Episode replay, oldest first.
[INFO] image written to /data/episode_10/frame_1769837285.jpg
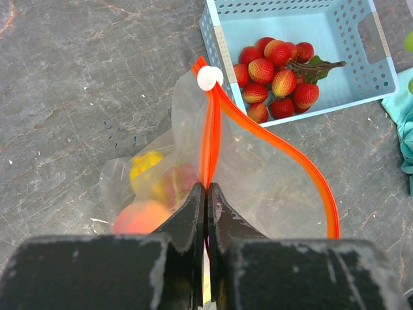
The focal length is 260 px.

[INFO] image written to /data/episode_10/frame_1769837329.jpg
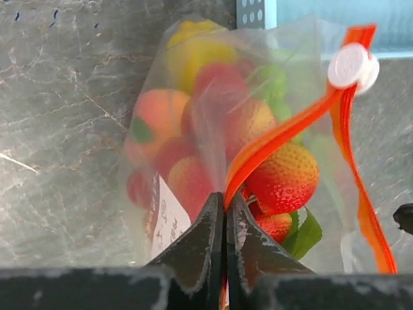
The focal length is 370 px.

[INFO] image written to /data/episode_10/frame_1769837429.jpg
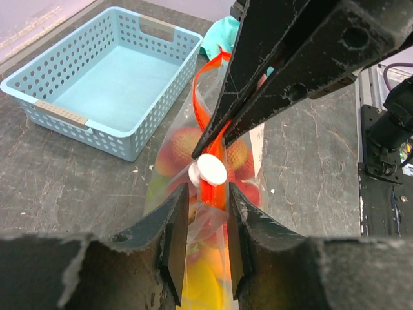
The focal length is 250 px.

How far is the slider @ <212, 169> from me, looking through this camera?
~113 millimeters
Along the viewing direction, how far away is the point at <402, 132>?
~452 millimeters
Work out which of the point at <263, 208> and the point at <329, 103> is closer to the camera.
The point at <263, 208>
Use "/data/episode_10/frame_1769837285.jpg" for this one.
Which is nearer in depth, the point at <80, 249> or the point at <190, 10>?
The point at <80, 249>
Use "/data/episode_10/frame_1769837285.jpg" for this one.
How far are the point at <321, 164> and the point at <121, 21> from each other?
~404 millimeters
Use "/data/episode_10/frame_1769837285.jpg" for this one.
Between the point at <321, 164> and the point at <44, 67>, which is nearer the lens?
The point at <44, 67>
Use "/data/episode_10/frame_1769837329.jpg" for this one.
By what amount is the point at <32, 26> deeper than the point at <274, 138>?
~166 millimeters
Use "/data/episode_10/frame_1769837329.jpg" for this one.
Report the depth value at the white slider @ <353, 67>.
~121 millimeters
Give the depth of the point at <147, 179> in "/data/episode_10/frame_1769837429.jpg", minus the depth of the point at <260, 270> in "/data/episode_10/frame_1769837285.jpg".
366 millimeters
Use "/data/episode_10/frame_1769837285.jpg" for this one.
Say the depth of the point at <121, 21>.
~385 millimeters
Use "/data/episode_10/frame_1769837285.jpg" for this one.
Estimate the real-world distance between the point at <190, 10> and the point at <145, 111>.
~191 millimeters
